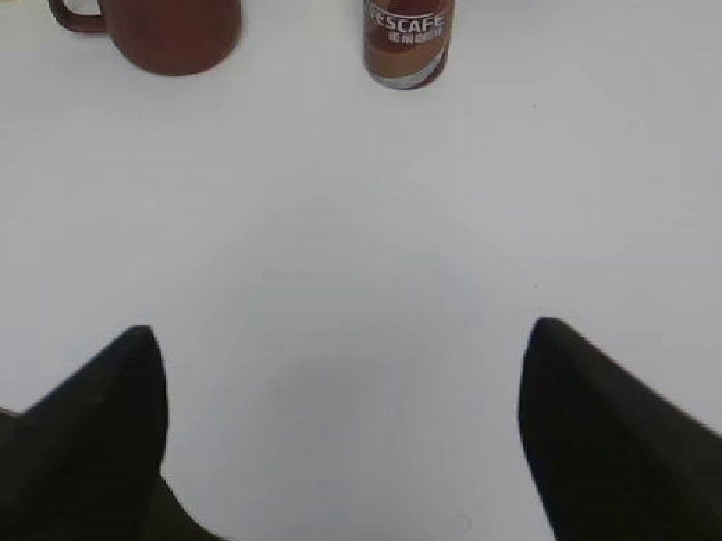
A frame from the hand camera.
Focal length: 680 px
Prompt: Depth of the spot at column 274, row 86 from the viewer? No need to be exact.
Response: Around 445 millimetres

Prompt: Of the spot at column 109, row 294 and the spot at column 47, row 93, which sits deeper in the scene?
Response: The spot at column 47, row 93

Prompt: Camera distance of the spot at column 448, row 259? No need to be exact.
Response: Around 380 millimetres

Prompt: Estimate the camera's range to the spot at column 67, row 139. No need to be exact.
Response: Around 425 millimetres

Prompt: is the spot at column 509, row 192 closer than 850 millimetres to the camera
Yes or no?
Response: Yes

